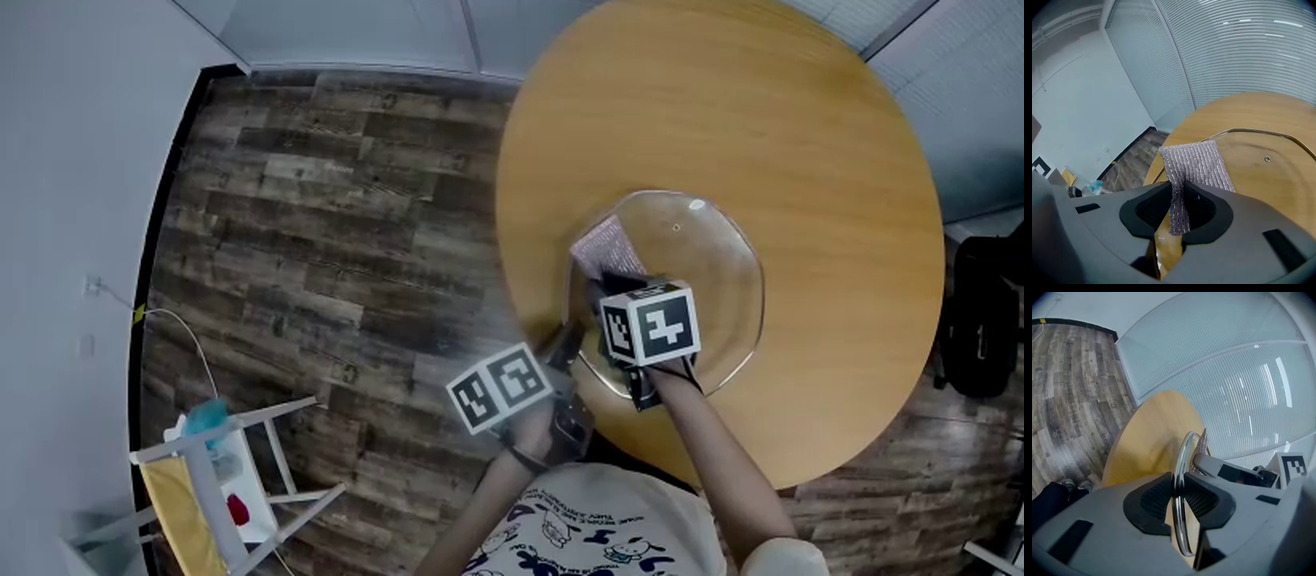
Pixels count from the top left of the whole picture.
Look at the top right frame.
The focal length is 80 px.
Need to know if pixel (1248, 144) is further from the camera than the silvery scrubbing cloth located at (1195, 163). yep
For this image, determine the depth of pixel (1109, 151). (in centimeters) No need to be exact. 149 centimeters
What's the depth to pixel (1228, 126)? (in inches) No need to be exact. 9 inches
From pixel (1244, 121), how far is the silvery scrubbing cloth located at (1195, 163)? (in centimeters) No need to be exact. 25 centimeters
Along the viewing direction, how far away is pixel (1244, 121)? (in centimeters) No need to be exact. 22 centimeters
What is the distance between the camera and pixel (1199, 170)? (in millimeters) 111 millimeters
